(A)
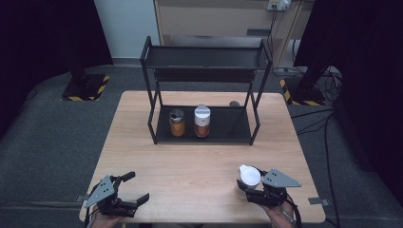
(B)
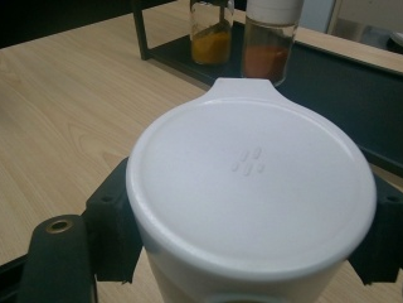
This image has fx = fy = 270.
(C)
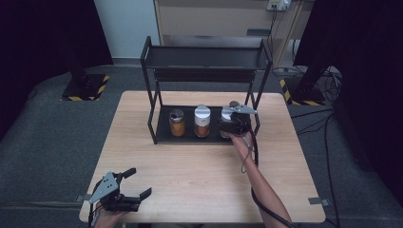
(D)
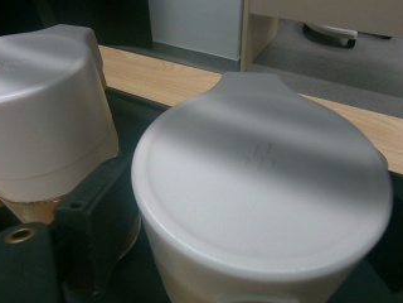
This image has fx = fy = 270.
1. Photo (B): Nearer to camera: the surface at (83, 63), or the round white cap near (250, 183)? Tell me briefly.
The round white cap near (250, 183) is in front.
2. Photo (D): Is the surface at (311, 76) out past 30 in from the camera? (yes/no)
yes
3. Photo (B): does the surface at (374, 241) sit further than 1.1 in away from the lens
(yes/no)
yes
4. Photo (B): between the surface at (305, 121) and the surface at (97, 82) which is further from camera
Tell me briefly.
Farther: the surface at (97, 82)
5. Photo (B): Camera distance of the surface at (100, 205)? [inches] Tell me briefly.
Estimated at 2.8 in.
